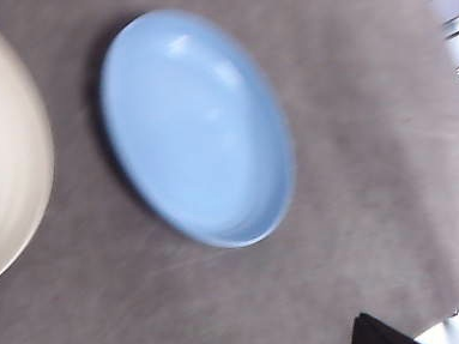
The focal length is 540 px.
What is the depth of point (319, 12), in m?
0.67
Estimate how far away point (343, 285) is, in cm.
53.6
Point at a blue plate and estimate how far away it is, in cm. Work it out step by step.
Location: (194, 120)
Edge pixels: (141, 17), (253, 241)
Span in pixels = √((253 − 141)² + (241 − 17)²) = 250 px
Real span ≈ 19.6 cm
Distance = focal length × real span ÷ span in pixels = 540 × 19.6 ÷ 250 = 42.3 cm
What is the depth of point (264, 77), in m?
0.56
